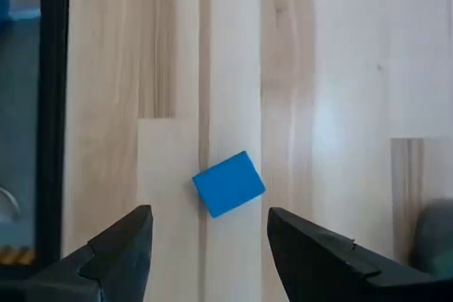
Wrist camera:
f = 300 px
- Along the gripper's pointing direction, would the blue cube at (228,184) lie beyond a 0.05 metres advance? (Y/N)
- Y
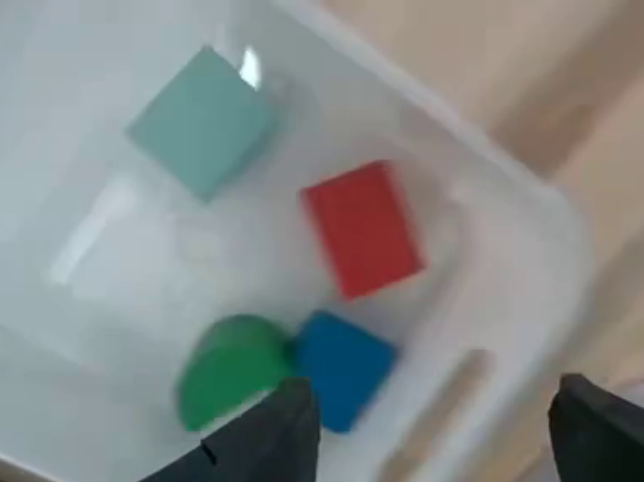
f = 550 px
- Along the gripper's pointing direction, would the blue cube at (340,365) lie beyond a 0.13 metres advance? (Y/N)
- N
